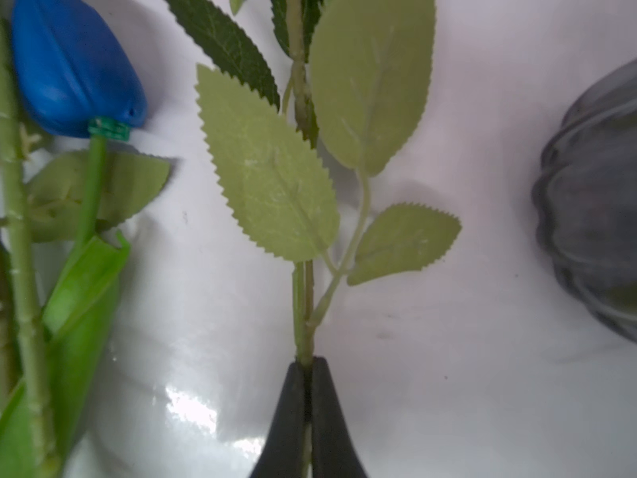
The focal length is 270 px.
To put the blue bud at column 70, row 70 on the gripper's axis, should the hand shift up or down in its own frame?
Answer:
up
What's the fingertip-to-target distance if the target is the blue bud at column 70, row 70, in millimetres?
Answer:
116 mm
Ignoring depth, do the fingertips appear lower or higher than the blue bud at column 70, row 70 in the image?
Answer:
lower
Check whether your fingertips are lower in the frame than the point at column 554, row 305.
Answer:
yes
